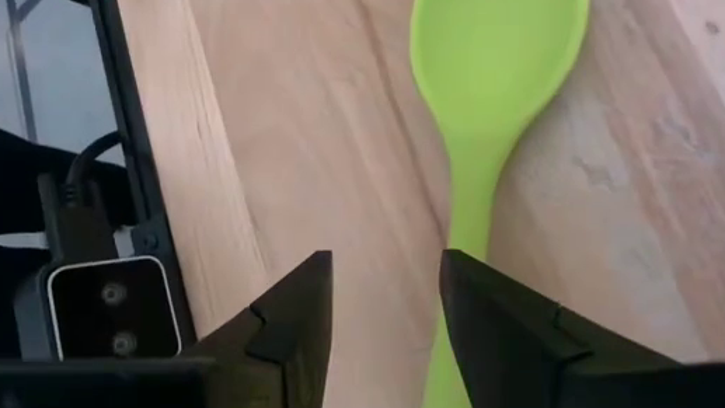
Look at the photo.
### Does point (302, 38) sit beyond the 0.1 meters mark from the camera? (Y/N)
Y.

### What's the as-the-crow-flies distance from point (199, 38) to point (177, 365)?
0.180 meters.

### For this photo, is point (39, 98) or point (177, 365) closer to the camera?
Point (177, 365).

